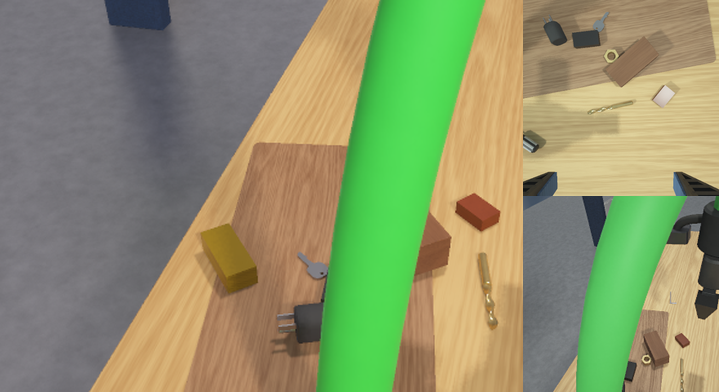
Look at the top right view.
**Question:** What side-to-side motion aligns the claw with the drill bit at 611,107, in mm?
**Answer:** left: 30 millimeters

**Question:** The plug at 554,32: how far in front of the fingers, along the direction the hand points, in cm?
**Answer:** roughly 23 centimeters

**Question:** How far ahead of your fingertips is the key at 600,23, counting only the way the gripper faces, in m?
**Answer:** roughly 0.26 meters

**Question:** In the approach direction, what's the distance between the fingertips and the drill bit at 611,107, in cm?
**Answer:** roughly 25 centimeters

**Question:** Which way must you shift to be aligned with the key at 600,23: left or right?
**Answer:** left

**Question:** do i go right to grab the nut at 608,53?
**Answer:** no

